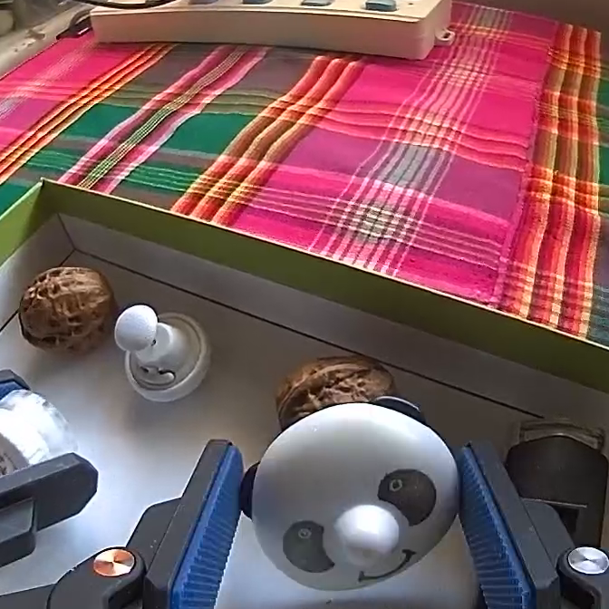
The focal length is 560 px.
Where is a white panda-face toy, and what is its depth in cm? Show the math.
Position in the image: (355, 489)
Edges: (254, 527), (453, 461)
Size in pixels = √((453 - 254)² + (527 - 461)²) = 210 px
Actual size ≈ 4.3 cm
Depth = focal length × actual size / size in pixels = 560 × 4.3 / 210 = 11.5 cm
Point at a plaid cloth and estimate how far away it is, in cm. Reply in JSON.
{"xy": [517, 170], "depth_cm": 21.9}
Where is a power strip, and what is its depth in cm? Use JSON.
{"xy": [395, 19], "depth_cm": 27.3}
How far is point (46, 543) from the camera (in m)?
0.13
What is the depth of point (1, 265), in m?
0.17
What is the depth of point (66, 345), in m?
0.15
